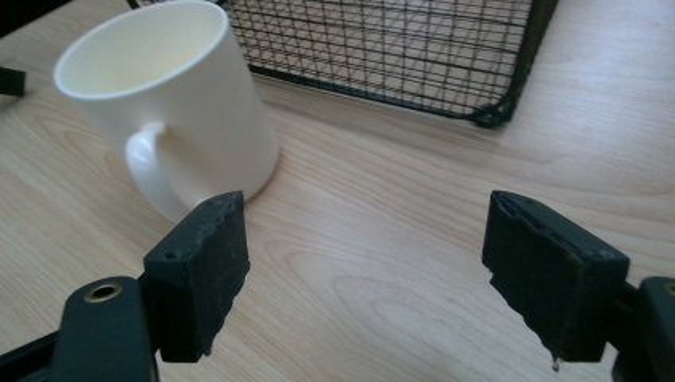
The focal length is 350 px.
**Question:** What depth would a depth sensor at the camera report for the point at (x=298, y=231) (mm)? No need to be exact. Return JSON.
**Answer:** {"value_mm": 191}

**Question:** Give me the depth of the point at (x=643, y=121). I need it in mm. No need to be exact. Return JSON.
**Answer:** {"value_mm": 202}

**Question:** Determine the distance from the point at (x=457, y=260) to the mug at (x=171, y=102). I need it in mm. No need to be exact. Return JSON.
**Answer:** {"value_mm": 147}

